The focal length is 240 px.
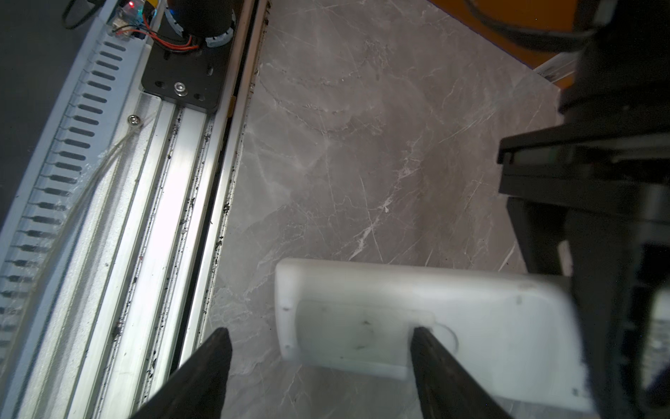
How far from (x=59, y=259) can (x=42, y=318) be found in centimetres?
4.2

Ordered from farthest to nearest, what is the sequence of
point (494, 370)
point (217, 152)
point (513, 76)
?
point (513, 76), point (217, 152), point (494, 370)

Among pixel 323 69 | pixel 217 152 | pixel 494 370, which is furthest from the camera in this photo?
pixel 323 69

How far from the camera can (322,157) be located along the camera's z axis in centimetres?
30.2

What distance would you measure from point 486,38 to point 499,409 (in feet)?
2.19

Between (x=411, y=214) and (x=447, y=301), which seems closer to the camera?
(x=447, y=301)

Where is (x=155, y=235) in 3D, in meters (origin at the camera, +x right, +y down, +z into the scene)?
(-0.168, 0.022, 0.217)

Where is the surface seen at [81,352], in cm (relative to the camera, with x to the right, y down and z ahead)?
(-20.2, 10.6, 18.4)

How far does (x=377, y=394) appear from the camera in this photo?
0.926ft

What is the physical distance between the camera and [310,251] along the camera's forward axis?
0.905 feet

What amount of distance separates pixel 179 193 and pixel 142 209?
0.03 meters

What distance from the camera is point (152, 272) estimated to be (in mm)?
212

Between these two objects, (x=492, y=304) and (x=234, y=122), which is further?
(x=234, y=122)

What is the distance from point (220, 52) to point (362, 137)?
0.20 metres

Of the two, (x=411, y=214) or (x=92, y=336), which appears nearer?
(x=92, y=336)

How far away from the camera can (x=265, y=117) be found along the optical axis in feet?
0.91

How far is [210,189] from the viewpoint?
24.5cm

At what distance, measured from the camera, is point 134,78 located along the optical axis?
22.6 cm

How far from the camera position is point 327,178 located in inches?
11.83

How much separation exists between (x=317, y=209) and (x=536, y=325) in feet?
0.73

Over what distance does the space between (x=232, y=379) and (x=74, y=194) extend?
8.18 inches

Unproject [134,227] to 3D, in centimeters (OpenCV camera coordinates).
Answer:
(-18.3, 1.6, 21.0)

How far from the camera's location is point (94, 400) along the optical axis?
18.3 centimetres
